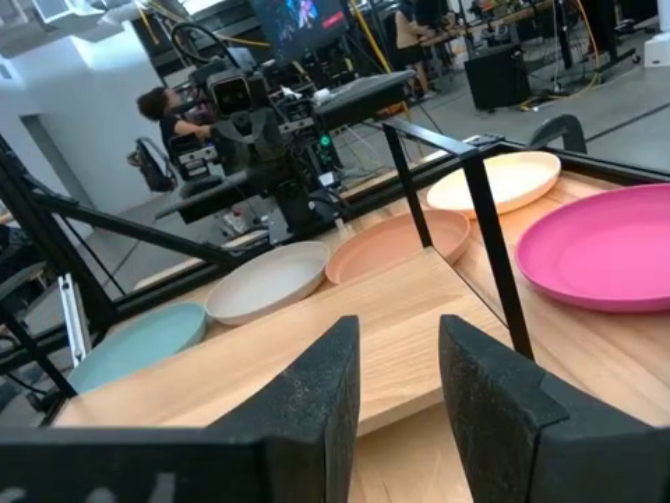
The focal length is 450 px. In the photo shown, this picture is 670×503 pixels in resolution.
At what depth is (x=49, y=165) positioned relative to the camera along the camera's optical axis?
4067 millimetres

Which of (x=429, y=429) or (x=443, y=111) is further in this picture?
(x=443, y=111)

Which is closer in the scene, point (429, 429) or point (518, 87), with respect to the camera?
point (429, 429)

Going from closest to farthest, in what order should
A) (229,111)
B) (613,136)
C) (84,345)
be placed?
(229,111), (84,345), (613,136)

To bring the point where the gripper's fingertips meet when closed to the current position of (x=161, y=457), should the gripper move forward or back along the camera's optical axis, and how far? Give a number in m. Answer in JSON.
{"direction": "back", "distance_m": 0.072}

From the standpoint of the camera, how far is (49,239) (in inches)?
27.54

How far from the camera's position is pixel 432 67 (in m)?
4.123

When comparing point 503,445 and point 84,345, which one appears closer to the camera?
point 503,445

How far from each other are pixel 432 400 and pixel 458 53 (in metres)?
4.381

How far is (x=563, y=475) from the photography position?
5.3 centimetres

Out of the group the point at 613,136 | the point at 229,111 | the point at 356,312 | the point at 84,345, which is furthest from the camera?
the point at 613,136

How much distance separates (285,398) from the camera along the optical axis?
0.067 metres

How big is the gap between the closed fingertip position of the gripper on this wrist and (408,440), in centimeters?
23.5

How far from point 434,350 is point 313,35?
1.112m

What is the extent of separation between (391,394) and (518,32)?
4608 mm

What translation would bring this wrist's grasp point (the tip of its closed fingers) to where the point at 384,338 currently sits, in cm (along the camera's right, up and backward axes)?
(2.2, -4.8, -24.1)

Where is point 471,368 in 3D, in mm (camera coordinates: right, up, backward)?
(25, -21, -82)

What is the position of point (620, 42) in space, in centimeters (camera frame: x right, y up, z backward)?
(254.1, 185.8, -386.1)

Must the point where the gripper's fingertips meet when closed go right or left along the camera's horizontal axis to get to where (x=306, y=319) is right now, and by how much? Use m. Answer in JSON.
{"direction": "left", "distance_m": 0.043}

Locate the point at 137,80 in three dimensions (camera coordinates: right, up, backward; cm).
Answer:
(-177.4, 154.3, -419.1)

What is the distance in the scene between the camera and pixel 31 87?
393.9cm

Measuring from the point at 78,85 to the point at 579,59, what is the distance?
4330 mm

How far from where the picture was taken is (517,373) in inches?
2.88

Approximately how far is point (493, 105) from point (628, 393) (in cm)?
380.6

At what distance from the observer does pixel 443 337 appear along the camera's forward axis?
0.099 m

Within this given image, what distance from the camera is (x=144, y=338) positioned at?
0.635 m

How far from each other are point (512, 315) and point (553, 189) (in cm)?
37.9
